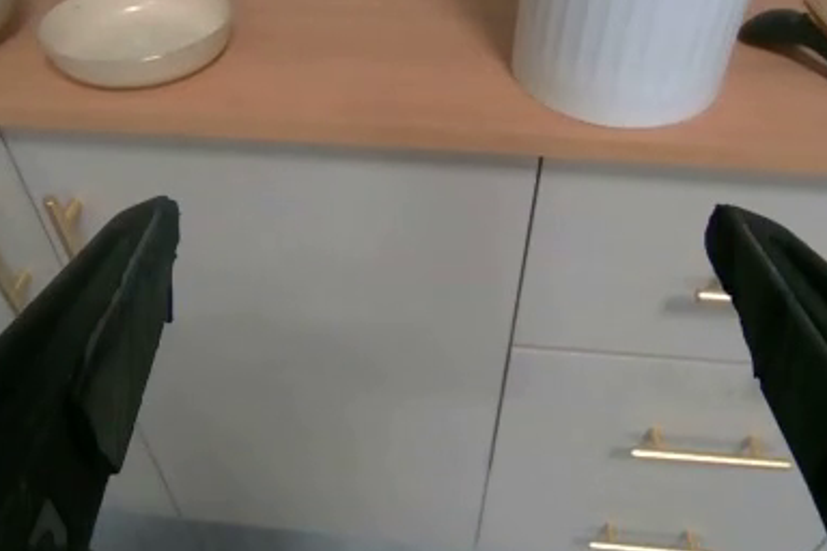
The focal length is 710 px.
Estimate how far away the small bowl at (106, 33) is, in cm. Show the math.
Real span ≈ 12.5 cm
Edge pixels: (39, 33), (229, 33)
Span in pixels = 229 - 39 = 190 px
Depth = focal length × real span / span in pixels = 710 × 12.5 / 190 = 46.7 cm
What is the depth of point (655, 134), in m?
0.413
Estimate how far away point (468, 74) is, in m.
0.460
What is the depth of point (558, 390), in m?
0.602
